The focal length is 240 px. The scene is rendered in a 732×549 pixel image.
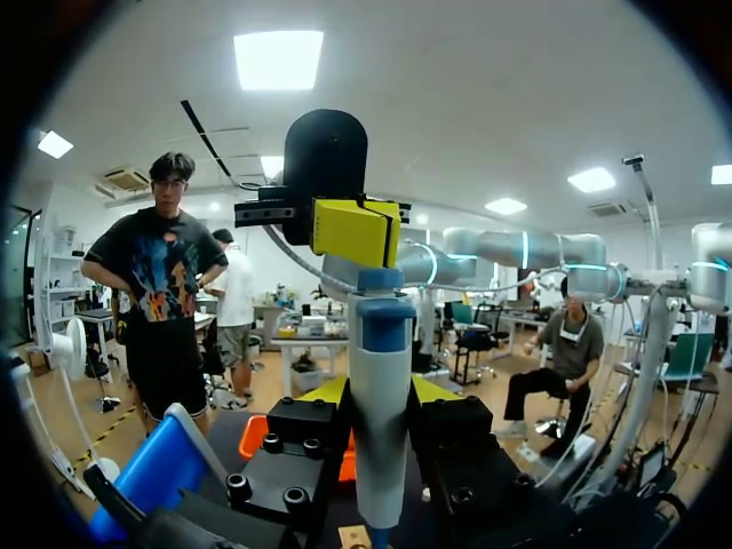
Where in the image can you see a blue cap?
(381, 343)

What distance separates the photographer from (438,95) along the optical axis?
1434 mm

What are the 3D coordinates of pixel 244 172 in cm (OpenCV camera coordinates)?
(-182.1, -156.5, 270.2)

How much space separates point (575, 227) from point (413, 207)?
408.3cm

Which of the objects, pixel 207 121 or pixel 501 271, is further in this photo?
pixel 501 271

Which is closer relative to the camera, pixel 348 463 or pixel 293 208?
pixel 293 208

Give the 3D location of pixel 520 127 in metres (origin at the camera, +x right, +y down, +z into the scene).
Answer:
(1.339, -1.480, 1.607)

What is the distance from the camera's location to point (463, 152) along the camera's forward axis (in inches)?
91.73

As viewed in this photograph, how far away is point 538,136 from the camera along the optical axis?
1.660 m

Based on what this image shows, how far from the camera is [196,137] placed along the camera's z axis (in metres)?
1.636

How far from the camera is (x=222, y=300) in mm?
1704

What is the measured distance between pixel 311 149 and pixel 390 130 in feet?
7.754

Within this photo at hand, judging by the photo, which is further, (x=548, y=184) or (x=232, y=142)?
(x=548, y=184)

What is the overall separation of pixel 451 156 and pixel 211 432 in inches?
120.46

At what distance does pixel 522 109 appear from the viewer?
52.89 inches

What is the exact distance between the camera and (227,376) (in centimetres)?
232.5

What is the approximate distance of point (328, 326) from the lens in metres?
1.888

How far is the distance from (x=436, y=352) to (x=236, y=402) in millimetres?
2348
